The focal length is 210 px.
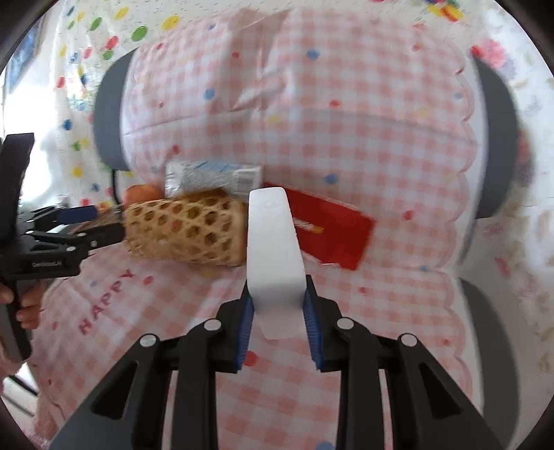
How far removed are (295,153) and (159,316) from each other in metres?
0.24

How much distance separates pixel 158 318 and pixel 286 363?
13.0cm

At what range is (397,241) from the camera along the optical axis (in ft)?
0.86

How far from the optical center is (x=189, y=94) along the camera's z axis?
0.22 meters

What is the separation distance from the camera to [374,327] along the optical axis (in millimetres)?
188

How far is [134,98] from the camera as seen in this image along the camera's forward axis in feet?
0.84

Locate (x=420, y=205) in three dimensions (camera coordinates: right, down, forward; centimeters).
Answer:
(18.9, -3.7, 23.3)

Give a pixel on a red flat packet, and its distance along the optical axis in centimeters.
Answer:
[329,227], 23.8 centimeters

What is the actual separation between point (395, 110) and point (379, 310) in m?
0.23

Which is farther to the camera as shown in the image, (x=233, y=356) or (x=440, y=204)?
(x=440, y=204)

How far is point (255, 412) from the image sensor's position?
0.393ft

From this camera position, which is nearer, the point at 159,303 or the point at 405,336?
the point at 405,336

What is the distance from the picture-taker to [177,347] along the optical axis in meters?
0.07

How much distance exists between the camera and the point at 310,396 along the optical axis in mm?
133

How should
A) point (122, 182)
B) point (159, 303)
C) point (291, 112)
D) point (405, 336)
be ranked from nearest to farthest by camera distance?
1. point (405, 336)
2. point (159, 303)
3. point (291, 112)
4. point (122, 182)

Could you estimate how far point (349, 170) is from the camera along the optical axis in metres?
0.24

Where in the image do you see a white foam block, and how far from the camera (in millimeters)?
[274,249], 113 millimeters

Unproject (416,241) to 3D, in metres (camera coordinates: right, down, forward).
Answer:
(0.194, 0.011, 0.252)

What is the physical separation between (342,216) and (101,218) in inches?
15.78
